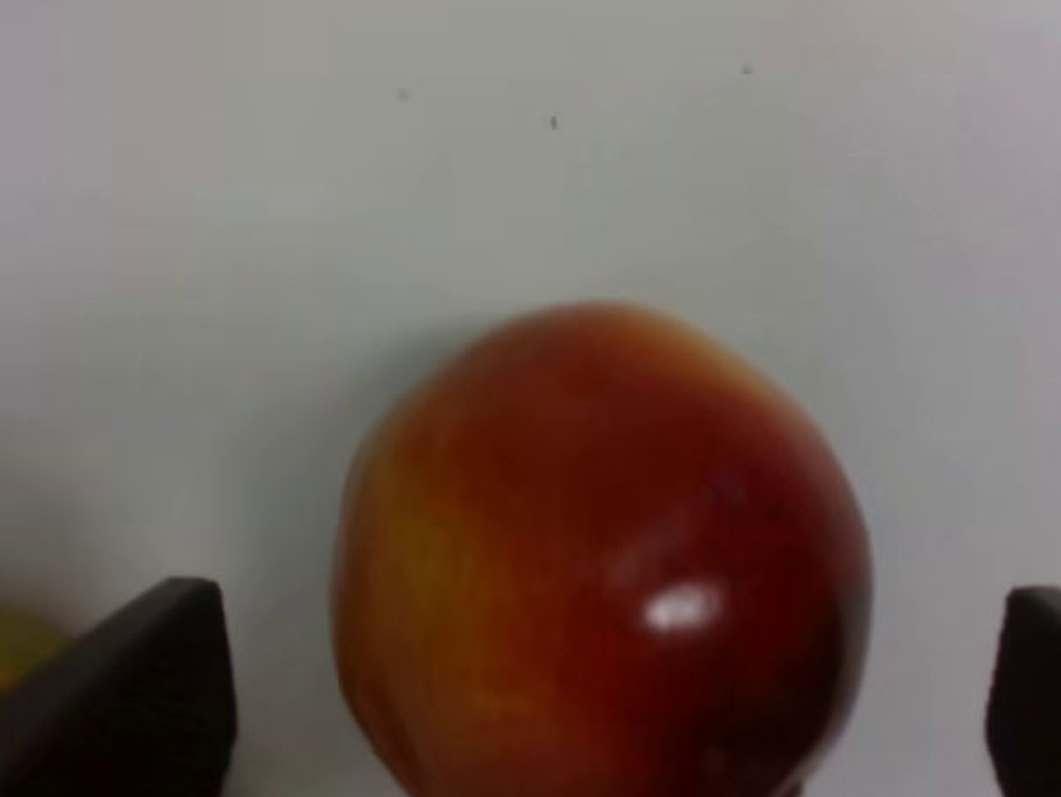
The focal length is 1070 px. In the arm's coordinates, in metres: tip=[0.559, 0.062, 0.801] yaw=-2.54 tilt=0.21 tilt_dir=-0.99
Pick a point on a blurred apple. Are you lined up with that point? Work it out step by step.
Blurred apple: pixel (600, 563)
Where the gripper would land: (602, 651)
Error right in the picture ≈ -0.001 m
Error up in the picture ≈ 0.015 m
Picture right, in the arm's axes = (cos(yaw), sin(yaw)) = (cos(-2.54), sin(-2.54)) = (-0.824, -0.566)
Picture up, in the arm's axes = (-sin(yaw), cos(yaw)) = (0.566, -0.824)
Move = error right · picture right + error up · picture up = -0.001 · (-0.824, -0.566) + 0.015 · (0.566, -0.824) = (0.009, -0.012) m
Target = tip + move = (0.559, 0.062) + (0.009, -0.012) = (0.568, 0.050) m
Length of the move = √(0.009² + (-0.012)²) = 0.015 m
Lined up (within 0.02 m)? 0.015 < 0.02, so yes
